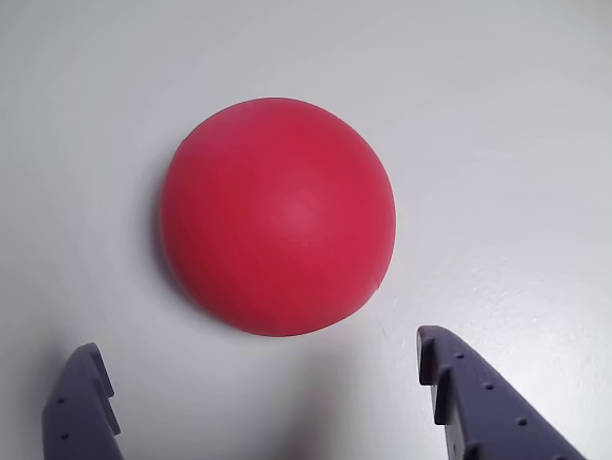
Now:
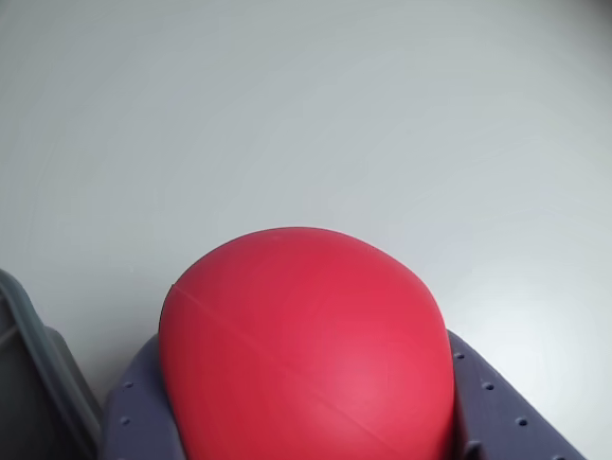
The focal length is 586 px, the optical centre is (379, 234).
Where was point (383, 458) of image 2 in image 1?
moved
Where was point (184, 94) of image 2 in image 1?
[100, 77]
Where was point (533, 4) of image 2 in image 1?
out of view
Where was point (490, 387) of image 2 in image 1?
on the gripper
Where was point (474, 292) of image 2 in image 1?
[502, 352]
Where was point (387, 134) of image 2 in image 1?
[369, 118]
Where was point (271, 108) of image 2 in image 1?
[208, 88]
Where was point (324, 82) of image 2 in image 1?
[282, 49]
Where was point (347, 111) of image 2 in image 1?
[313, 88]
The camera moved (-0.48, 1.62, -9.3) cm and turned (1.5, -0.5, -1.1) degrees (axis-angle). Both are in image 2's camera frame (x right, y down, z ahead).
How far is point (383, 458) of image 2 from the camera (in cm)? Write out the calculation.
Same point in image 1: it moved, so can't triangulate
Estimated depth ≈ 9.3 cm
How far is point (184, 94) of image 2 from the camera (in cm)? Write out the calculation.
Same point in image 1: (100, 77)
Lens distortion: too large to triangulate
Estimated depth ≈ 31.2 cm
